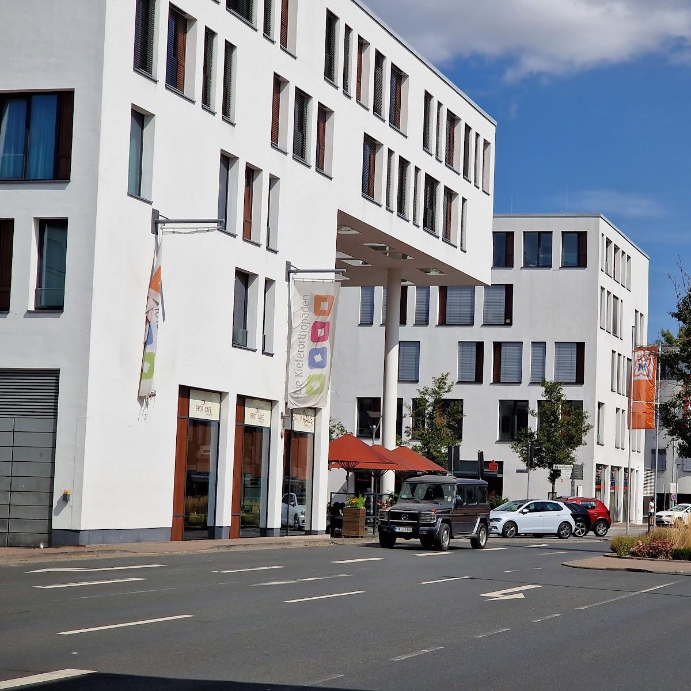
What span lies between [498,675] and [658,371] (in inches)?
1757

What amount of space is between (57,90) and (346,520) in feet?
54.7

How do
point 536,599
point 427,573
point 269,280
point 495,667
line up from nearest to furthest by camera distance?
point 495,667, point 536,599, point 427,573, point 269,280

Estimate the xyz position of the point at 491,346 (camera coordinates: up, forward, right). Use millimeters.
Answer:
(-56, 76250, 9499)

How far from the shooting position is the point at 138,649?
10625 mm

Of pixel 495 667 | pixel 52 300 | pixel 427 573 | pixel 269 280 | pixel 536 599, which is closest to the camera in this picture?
pixel 495 667

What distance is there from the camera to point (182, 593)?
53.2ft

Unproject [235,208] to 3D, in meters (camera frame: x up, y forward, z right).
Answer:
(3.81, 32.69, -3.08)

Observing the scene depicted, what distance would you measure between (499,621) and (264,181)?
71.3 ft

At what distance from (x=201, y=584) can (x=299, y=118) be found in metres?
21.9

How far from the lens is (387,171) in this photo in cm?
4275

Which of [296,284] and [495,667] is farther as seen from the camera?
[296,284]

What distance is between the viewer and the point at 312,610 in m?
14.8

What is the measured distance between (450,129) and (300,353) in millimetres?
16815

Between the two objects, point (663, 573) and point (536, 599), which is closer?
point (536, 599)

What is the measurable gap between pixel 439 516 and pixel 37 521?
10.7 meters

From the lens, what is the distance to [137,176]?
1114 inches

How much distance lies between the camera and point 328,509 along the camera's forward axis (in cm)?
4281

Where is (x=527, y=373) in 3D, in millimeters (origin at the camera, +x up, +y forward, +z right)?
(-1792, 75188, 11694)

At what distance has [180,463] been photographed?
30.0 metres

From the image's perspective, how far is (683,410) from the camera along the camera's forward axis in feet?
121

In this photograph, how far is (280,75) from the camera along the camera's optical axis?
35.3 metres

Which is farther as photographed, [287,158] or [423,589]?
[287,158]
